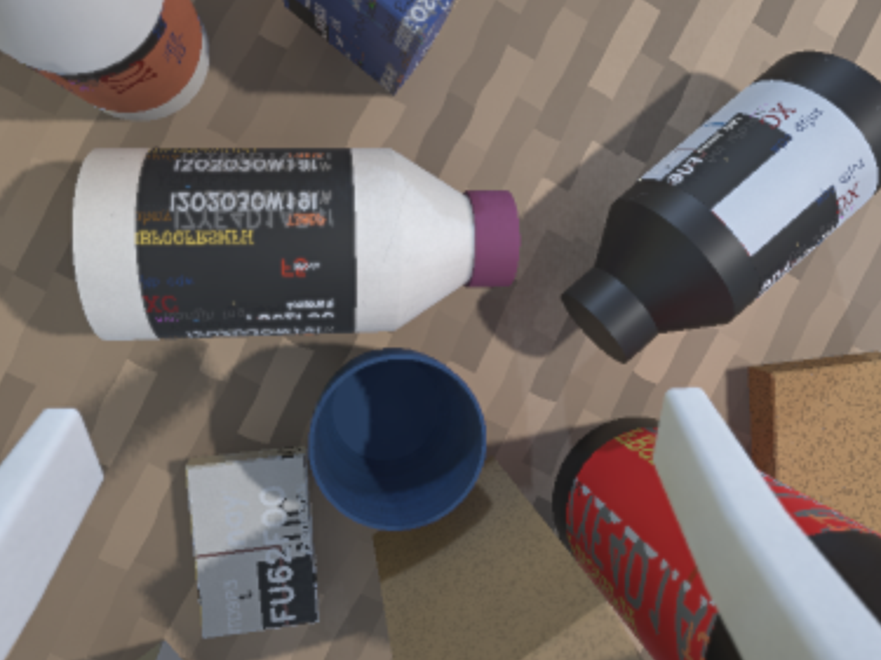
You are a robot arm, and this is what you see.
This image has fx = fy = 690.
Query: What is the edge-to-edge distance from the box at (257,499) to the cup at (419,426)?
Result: 0.9 centimetres
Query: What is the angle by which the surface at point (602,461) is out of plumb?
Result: 0 deg
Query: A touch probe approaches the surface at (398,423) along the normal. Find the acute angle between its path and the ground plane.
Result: 90 deg
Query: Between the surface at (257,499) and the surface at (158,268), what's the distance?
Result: 9.2 centimetres
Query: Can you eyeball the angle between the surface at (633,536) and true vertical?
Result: 0 deg
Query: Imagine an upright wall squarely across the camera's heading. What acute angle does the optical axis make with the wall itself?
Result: 12 deg
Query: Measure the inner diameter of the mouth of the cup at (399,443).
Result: 4.9 centimetres
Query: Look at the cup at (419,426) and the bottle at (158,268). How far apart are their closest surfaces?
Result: 0.5 centimetres
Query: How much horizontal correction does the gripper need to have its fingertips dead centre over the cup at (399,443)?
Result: 2.8 centimetres
